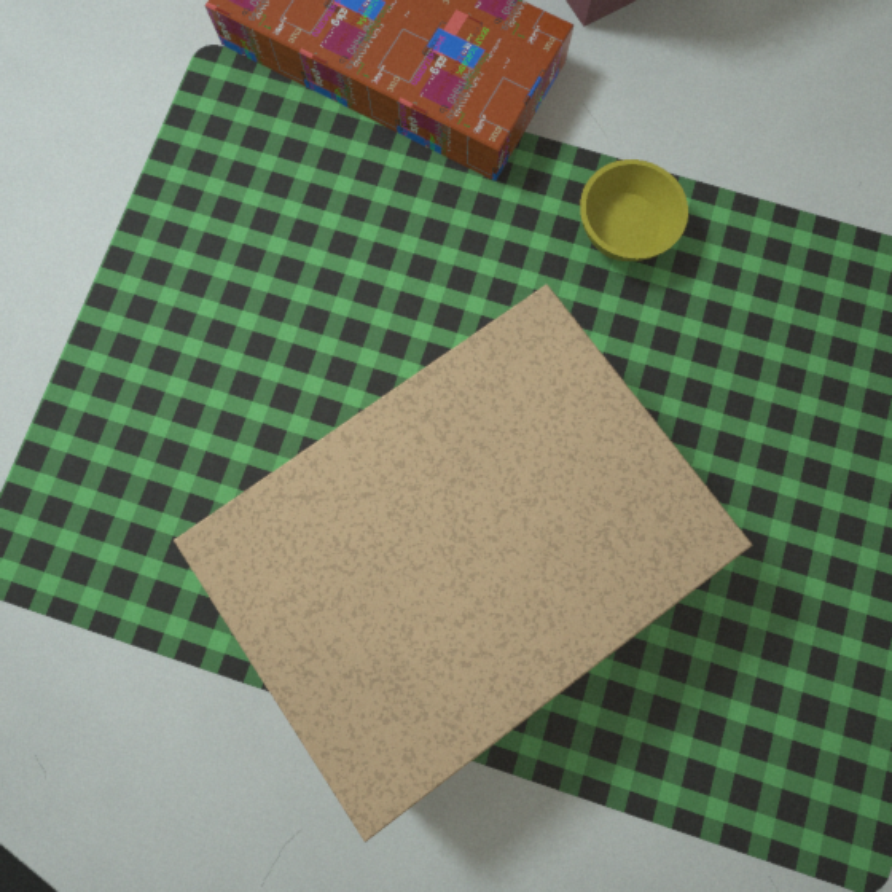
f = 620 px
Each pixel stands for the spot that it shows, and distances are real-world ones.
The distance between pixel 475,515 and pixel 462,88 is 0.212 meters.
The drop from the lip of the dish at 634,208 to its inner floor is 0.015 meters.
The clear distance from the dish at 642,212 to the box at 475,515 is 0.049 meters.
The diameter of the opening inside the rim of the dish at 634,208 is 0.047 meters.
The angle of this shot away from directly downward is 10°.
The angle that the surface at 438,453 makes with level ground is 0°.
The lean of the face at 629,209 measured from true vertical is 90°.
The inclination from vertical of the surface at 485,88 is 90°.
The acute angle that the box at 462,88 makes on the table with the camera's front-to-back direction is 61°.
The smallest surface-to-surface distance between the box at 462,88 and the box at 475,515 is 0.084 meters.
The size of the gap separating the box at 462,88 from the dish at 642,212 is 0.044 meters.
